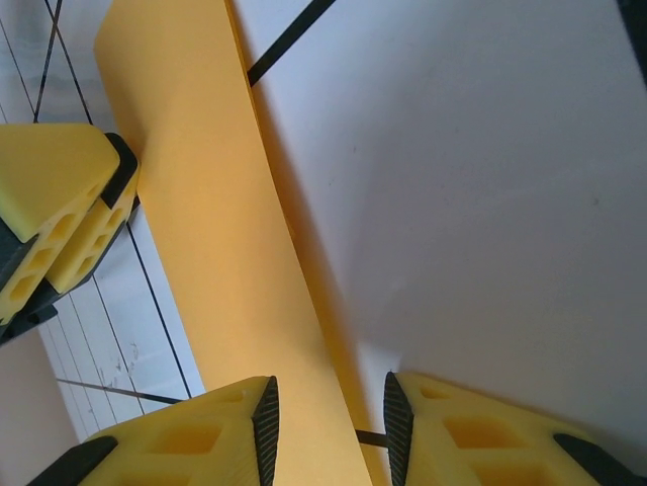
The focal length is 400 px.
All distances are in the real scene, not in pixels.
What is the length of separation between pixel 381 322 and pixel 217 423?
42mm

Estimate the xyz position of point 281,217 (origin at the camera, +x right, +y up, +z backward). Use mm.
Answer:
(-11, 8, -108)

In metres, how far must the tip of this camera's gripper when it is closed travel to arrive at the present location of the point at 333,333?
0.018

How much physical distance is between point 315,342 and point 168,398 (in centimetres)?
15.2

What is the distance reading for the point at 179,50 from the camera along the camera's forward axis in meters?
0.122

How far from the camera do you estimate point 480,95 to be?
0.065 metres

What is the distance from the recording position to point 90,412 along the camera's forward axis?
1.420 feet

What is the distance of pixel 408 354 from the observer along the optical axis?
9.0 cm

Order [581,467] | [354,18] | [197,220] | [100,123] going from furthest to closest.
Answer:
[100,123] > [197,220] > [354,18] > [581,467]

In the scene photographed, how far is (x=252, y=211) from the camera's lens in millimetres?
117

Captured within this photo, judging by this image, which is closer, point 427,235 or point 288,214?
point 427,235

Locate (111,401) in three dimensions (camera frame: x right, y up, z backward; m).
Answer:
(-0.180, -0.131, -0.336)

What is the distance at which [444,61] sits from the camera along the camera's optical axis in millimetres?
67

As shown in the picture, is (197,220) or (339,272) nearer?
(339,272)

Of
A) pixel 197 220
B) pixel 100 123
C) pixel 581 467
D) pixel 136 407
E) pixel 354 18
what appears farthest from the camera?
pixel 136 407

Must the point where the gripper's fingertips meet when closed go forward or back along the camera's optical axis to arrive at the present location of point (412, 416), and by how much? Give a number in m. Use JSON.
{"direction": "back", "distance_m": 0.022}

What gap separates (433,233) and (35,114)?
0.299 m

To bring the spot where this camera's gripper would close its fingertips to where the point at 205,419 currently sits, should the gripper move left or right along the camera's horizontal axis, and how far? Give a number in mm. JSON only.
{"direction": "left", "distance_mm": 23}

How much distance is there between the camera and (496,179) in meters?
0.066

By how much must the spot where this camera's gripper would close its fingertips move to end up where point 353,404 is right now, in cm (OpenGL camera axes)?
(0.6, -0.8, -1.6)

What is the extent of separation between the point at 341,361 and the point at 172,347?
0.401 feet

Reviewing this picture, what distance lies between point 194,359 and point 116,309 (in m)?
0.101

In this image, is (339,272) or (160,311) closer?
(339,272)

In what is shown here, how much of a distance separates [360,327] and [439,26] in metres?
0.066

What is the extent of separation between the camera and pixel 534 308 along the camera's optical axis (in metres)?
0.068

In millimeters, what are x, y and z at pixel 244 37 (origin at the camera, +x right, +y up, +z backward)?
(-20, 53, -101)

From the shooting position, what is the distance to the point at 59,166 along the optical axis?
11.5cm
